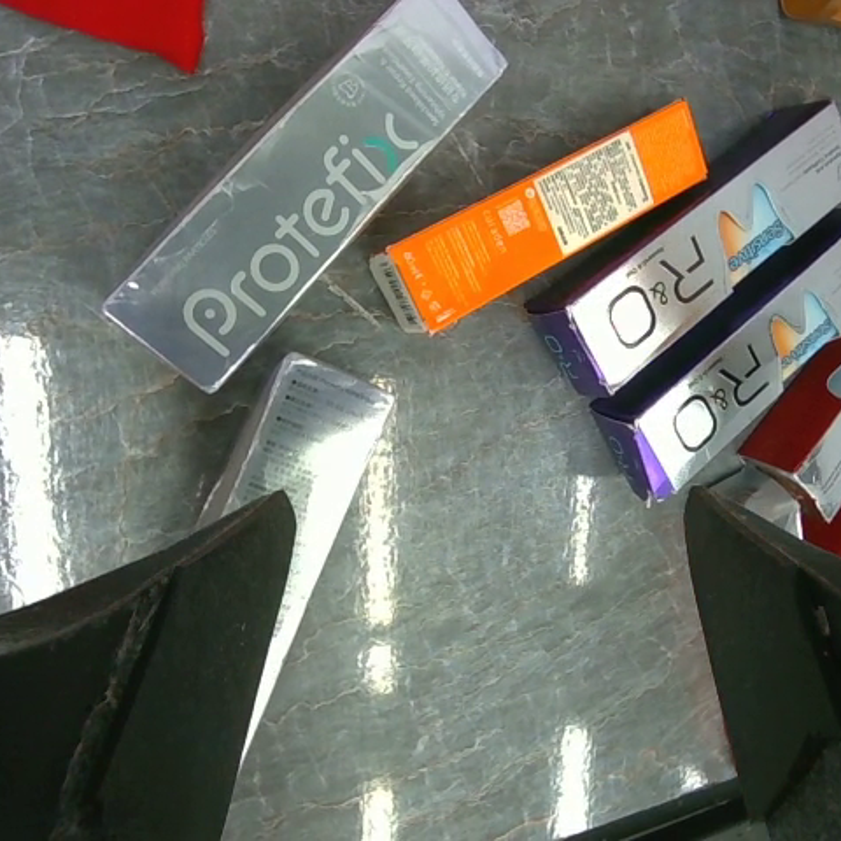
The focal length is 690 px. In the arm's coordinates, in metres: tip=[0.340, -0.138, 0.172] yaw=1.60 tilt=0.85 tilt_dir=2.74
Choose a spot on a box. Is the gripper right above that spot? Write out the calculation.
Box: pixel (253, 240)
Where the gripper would land: (351, 436)
Error right in the image ≈ -0.033 m
Error up in the image ≈ 0.071 m
Image right, in the arm's axes = (cos(yaw), sin(yaw)) = (cos(1.60), sin(1.60)) = (-0.029, 1.000)
Image up, in the arm's axes = (-sin(yaw), cos(yaw)) = (-1.000, -0.029)
Move = error right × image right + error up × image up = -0.033 × (-0.029, 1.000) + 0.071 × (-1.000, -0.029) = (-0.070, -0.035) m
Goal = tip + move = (0.340, -0.138) + (-0.070, -0.035) = (0.270, -0.173) m
Length of the move = √((-0.070)² + (-0.035)²) = 0.078 m
Lined up (within 0.02 m)? 0.078 ≥ 0.02, so no
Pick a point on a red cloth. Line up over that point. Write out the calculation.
Red cloth: pixel (163, 27)
Where the gripper would land: (351, 436)
Error right in the image ≈ -0.057 m
Error up in the image ≈ 0.145 m
Image right, in the arm's axes = (cos(yaw), sin(yaw)) = (cos(1.60), sin(1.60)) = (-0.029, 1.000)
Image up, in the arm's axes = (-sin(yaw), cos(yaw)) = (-1.000, -0.029)
Move = error right × image right + error up × image up = -0.057 × (-0.029, 1.000) + 0.145 × (-1.000, -0.029) = (-0.143, -0.061) m
Goal = tip + move = (0.340, -0.138) + (-0.143, -0.061) = (0.197, -0.199) m
Length of the move = √((-0.143)² + (-0.061)²) = 0.155 m
Lined up to begin with (within 0.02 m)? 0.155 ≥ 0.02, so no
